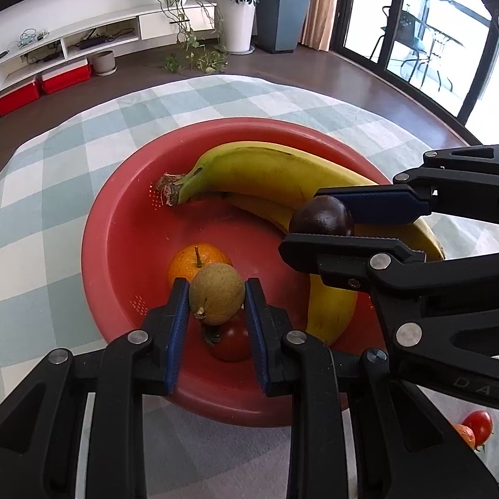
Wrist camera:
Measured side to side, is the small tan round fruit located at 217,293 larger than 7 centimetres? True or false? False.
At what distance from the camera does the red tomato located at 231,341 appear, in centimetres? Roughly 12.3 centimetres.
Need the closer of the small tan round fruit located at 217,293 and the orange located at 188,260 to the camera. The small tan round fruit.
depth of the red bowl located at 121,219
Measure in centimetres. Roughly 14.3 centimetres.
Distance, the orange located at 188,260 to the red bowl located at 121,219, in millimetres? Roughly 44 millimetres.
